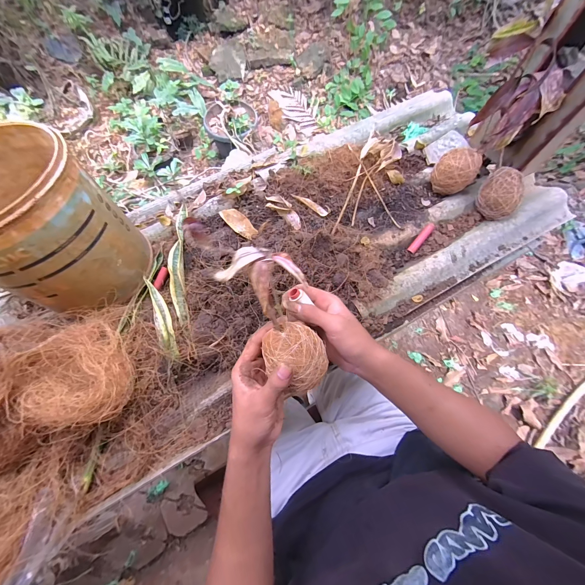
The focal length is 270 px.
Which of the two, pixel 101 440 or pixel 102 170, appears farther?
pixel 102 170

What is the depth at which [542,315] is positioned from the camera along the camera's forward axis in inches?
43.43

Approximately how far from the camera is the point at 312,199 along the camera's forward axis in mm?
468

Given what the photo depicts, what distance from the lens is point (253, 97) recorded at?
2042mm

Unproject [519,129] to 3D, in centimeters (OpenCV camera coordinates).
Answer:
(33.4, -23.9, 39.8)

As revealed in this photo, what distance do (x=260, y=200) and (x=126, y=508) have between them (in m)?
1.082

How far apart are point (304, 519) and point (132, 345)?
35.4cm

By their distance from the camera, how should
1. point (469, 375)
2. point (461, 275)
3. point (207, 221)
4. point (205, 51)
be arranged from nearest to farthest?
point (461, 275) → point (207, 221) → point (469, 375) → point (205, 51)

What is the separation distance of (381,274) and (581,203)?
1.515 meters

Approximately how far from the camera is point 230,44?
2064 mm

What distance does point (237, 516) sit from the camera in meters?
0.279

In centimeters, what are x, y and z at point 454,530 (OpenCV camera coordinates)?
(15.9, 23.3, 26.5)

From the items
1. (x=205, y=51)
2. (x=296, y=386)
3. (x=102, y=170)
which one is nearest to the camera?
(x=296, y=386)

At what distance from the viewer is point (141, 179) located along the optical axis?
1692 millimetres

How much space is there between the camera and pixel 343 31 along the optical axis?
2092mm

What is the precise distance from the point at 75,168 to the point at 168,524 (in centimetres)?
107.0

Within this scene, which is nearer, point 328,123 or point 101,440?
point 101,440

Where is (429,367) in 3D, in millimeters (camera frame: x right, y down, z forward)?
(526, 288, 1042)

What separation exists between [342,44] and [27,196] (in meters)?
2.668

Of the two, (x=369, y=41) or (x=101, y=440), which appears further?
(x=369, y=41)

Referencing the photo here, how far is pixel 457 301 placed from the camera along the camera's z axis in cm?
113.3

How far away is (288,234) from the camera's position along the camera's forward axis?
44.0 centimetres

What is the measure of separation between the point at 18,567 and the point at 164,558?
2.596ft
